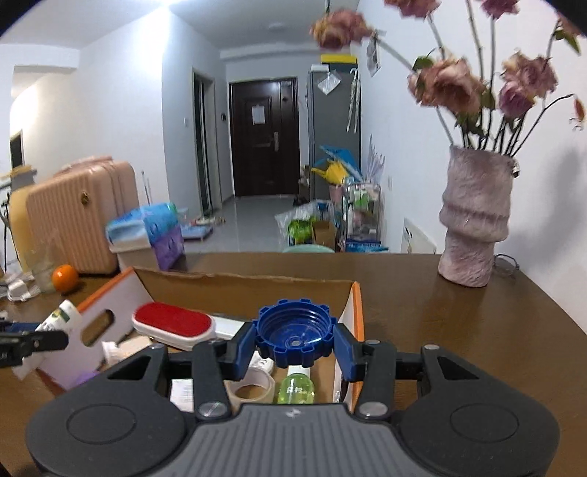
Find the distance between the point at [261, 68] and the camera. Reply in plain English.
Around 12 feet.

Please give distance of the point at [392, 167] from the point at [433, 186]. Reply in plain English.
roughly 2 feet

Which object lies further away from the lens, the point at [223, 55] or the point at [433, 186]? Reply in plain English.
I think the point at [223, 55].

Taking 20 feet as the threshold, is the point at [314, 179] beyond it from the camera? Return a boolean.
False

Could you check which is nearer to the camera, the point at [320, 181] or the point at [481, 302]? Reply in plain English.
The point at [481, 302] is nearer.

camera to the point at [392, 167] distance pls
Reply in plain English.
The depth is 5 feet.

Straight-line distance, the point at [320, 181] to the point at [261, 68]? Reply in plain English.
The distance is about 9 feet.

dist the point at [314, 179] to the point at [223, 55]? Reply in plain English.
Roughly 10 feet.

